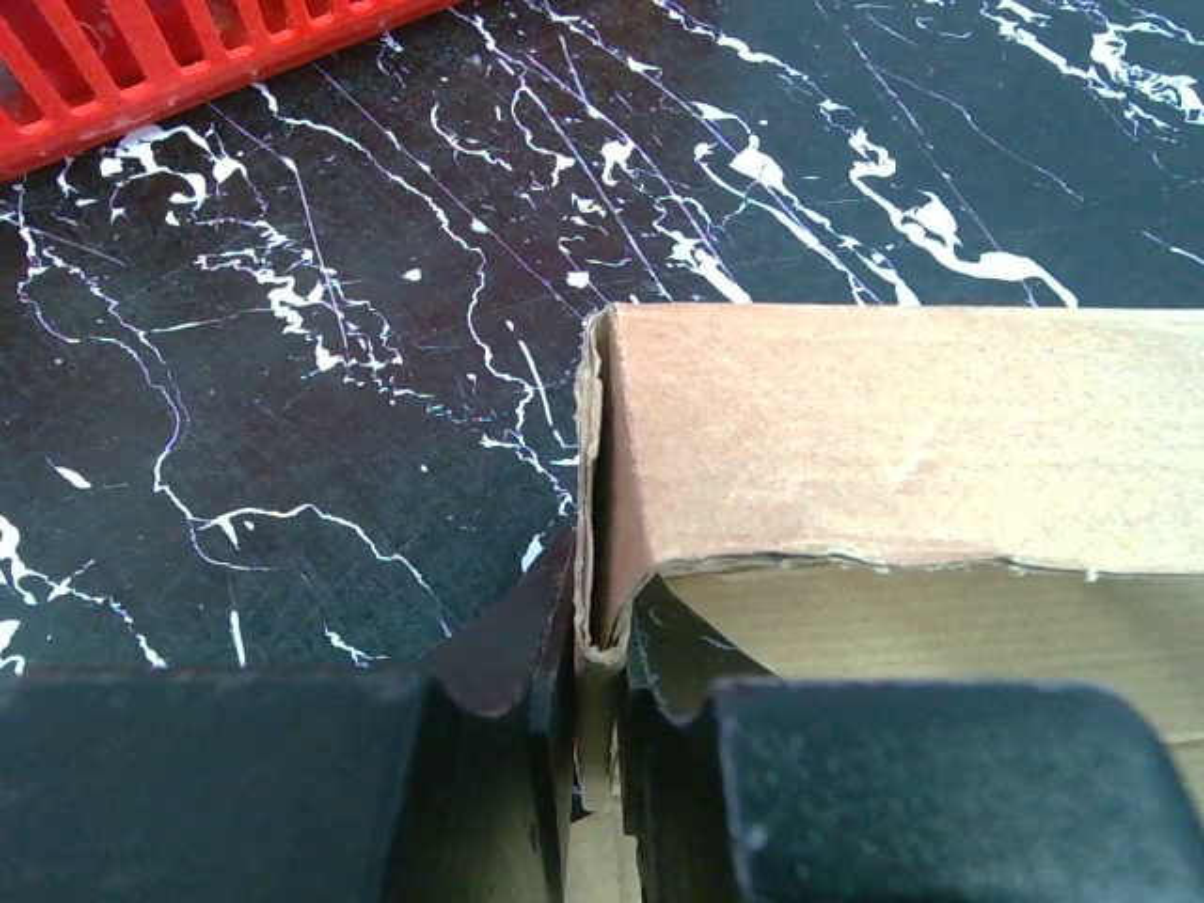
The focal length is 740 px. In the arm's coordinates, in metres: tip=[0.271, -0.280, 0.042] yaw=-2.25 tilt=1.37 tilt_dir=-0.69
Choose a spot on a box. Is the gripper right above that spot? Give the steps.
Box: pixel (879, 490)
Where the gripper would land: (595, 553)
Offset right in the image ≈ 0.027 m
Offset up in the image ≈ -0.018 m, after correcting for the viewing angle (in raw pixels, the point is above the landing spot)
Image right, in the arm's axes = (cos(yaw), sin(yaw)) = (cos(-2.25), sin(-2.25)) = (-0.628, -0.778)
Image up, in the arm's axes = (-sin(yaw), cos(yaw)) = (0.778, -0.628)
Move = offset right * image right + offset up * image up = 0.027 * (-0.628, -0.778) + (-0.018) * (0.778, -0.628) = (-0.031, -0.010) m
Target = tip + move = (0.271, -0.280) + (-0.031, -0.010) = (0.240, -0.290) m
Length of the move = sqrt((-0.031)^2 + (-0.010)^2) = 0.033 m
Lined up (within 0.02 m)? 0.033 >= 0.02, so no
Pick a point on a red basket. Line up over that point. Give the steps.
Red basket: pixel (95, 70)
Where the gripper would land: (595, 553)
Offset right in the image ≈ -0.141 m
Offset up in the image ≈ 0.134 m
Image right, in the arm's axes = (cos(yaw), sin(yaw)) = (cos(-2.25), sin(-2.25)) = (-0.628, -0.778)
Image up, in the arm's axes = (-sin(yaw), cos(yaw)) = (0.778, -0.628)
Move = offset right * image right + offset up * image up = -0.141 * (-0.628, -0.778) + 0.134 * (0.778, -0.628) = (0.193, 0.026) m
Target = tip + move = (0.271, -0.280) + (0.193, 0.026) = (0.464, -0.254) m
Length of the move = sqrt(0.193^2 + 0.026^2) = 0.195 m
Lined up before the move (within 0.02 m)? 0.195 >= 0.02, so no
